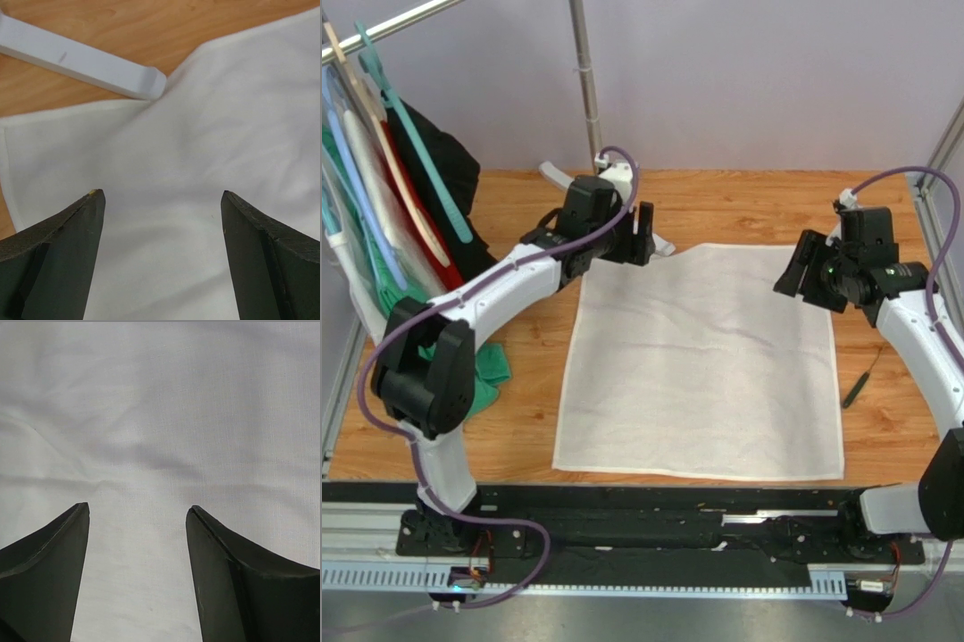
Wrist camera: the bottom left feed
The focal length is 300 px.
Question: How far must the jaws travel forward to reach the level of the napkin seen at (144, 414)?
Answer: Roughly 6.3 in ahead of the tips.

